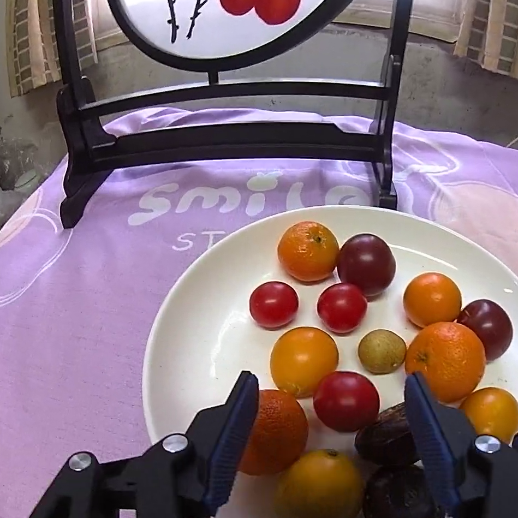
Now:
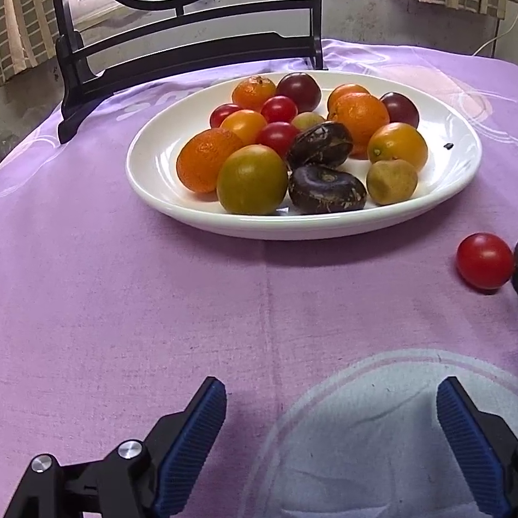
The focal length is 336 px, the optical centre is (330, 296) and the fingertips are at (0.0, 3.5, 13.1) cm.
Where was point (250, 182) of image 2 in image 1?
[320, 510]
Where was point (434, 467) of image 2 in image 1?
out of view
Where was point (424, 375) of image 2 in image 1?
out of view
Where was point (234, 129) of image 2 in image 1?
[295, 362]
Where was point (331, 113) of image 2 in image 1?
[417, 355]
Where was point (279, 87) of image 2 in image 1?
[344, 251]
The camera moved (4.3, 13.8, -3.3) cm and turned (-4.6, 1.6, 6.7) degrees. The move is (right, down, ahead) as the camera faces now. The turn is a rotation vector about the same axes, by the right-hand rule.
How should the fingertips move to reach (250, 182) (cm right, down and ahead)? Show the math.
Same point in image 1: (320, 510)
Lens distortion: too large to triangulate
Depth by eye ≈ 15.7 cm
Right of the camera ≈ -3.9 cm
Down from the camera ≈ -5.7 cm
From the fingertips = (right, down, depth) − fingertips = (-3.9, -5.7, 15.7) − (0.0, 3.5, 13.1) = (-3.9, -9.2, 2.6) cm
Between the fingers? no
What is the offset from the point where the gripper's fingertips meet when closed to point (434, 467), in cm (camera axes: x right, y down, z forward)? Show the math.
Same point in image 1: out of view, so can't triangulate
Depth by eye ≈ 11.5 cm
Right of the camera ≈ 4.1 cm
Down from the camera ≈ 6.7 cm
From the fingertips = (right, down, depth) − fingertips = (4.1, 6.7, 11.5) − (0.0, 3.5, 13.1) = (4.1, 3.2, -1.6) cm
Between the fingers? no
